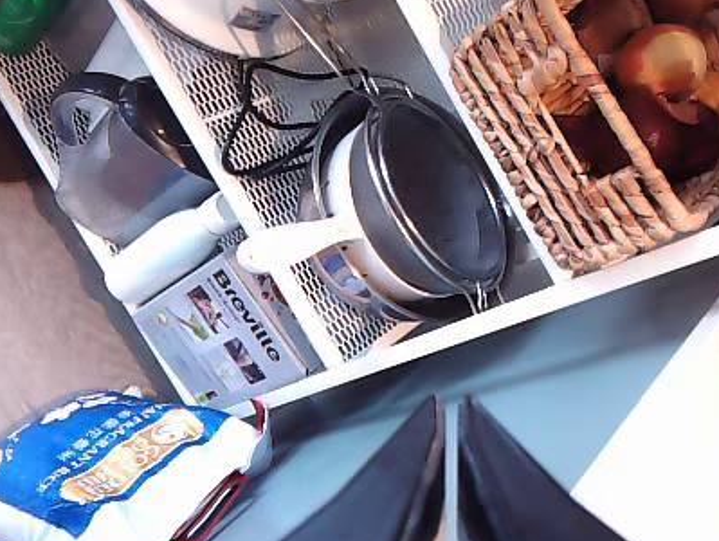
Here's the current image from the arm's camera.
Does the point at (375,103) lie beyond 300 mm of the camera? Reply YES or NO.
YES
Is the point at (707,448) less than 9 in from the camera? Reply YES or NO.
NO
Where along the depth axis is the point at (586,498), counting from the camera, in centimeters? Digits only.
42.3
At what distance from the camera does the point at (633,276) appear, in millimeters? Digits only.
566
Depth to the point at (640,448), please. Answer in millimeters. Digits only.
453
